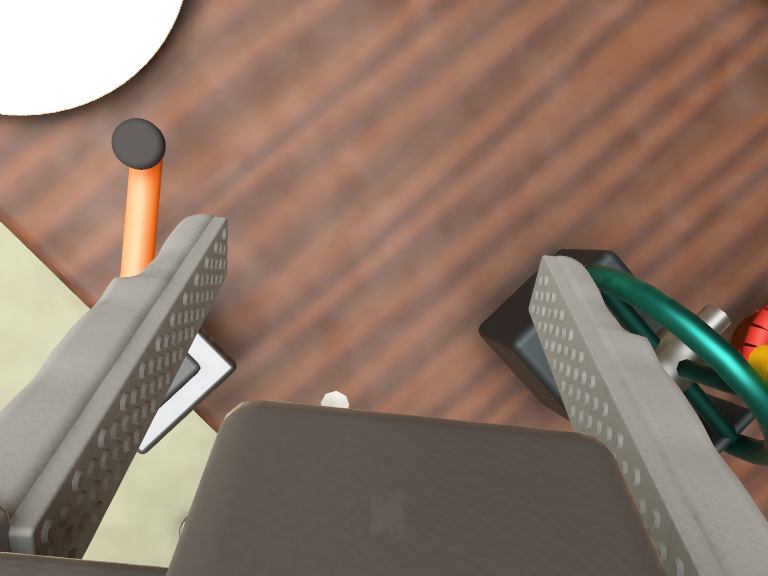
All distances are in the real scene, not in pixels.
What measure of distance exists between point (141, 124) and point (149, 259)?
85 millimetres

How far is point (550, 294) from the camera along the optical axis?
15.3 cm

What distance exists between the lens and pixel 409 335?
562 mm

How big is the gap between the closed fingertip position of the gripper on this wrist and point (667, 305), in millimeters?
226

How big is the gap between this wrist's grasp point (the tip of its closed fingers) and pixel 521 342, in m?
0.329

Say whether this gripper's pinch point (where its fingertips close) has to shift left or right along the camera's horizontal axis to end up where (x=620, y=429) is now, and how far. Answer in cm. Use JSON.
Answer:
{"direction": "right", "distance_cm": 4.0}

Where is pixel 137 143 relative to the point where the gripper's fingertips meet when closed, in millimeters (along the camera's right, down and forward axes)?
(-146, -80, 213)

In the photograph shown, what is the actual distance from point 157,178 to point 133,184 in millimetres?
15

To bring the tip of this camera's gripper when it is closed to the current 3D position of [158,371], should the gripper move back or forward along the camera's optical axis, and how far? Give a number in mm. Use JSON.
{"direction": "back", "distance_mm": 51}

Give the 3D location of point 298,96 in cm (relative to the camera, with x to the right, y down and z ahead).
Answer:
(-7.1, -15.9, 53.3)

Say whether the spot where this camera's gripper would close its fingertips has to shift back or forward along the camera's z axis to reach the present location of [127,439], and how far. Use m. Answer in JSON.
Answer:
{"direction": "back", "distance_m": 0.065}

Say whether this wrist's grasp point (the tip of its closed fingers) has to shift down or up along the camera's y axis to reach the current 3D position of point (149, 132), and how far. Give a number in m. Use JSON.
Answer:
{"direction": "up", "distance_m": 0.087}

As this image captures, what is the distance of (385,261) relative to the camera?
0.554 meters

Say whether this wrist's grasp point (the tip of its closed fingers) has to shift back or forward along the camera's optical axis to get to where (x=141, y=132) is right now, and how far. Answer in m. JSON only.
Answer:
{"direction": "forward", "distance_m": 0.213}

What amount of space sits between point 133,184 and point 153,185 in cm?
1.2

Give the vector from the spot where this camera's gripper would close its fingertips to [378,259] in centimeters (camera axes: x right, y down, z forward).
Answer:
(-0.4, -1.8, 38.4)

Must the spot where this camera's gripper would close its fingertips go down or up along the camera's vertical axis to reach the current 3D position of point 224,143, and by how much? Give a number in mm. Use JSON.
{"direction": "up", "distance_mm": 113}

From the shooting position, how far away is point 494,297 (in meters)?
0.571

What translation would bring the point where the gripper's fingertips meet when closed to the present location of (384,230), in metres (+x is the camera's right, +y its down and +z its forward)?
(0.001, -0.043, 0.383)

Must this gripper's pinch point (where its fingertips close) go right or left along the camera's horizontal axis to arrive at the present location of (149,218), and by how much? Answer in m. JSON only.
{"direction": "left", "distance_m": 0.149}
